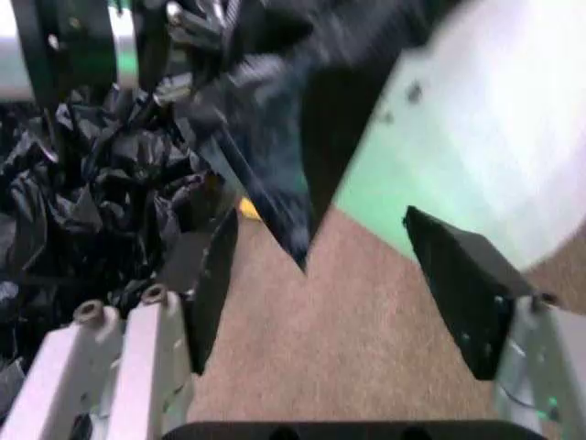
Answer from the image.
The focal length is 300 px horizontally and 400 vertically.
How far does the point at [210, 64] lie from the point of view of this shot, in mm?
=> The depth is 234 mm.
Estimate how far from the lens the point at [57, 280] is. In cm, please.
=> That's 69.2 cm.
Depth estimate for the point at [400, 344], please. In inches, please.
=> 14.1 in, roughly.
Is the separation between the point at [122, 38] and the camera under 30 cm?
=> Yes
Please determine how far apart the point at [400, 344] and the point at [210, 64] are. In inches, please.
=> The distance is about 12.2 in.
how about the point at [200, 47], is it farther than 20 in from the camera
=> No
